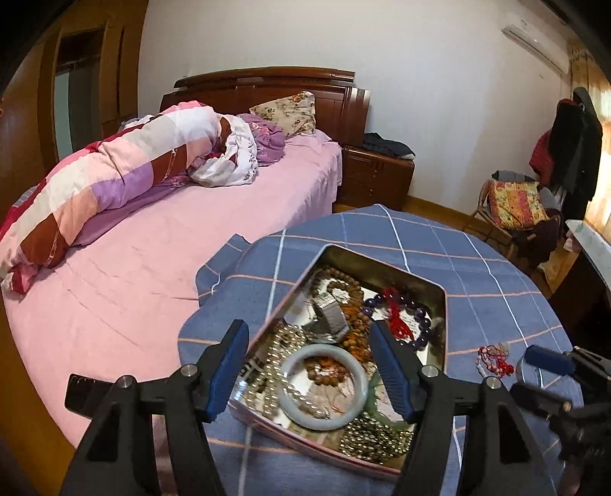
How far is the surface at x=192, y=271 from where the picture was taken?
Roughly 46.8 cm.
how far is the blue checked cloth at x=477, y=275 from the pink sheet at x=160, y=275 in real life
Roughly 61.9 cm.
Depth ordering question: the red tassel at x=399, y=327 in front of the blue checked cloth at x=477, y=275 relative to the camera? Reply YES or NO.
YES.
Is it the case that the surface at x=484, y=257 is closer to the camera than the pink sheet at x=160, y=275? Reply YES or NO.
YES.
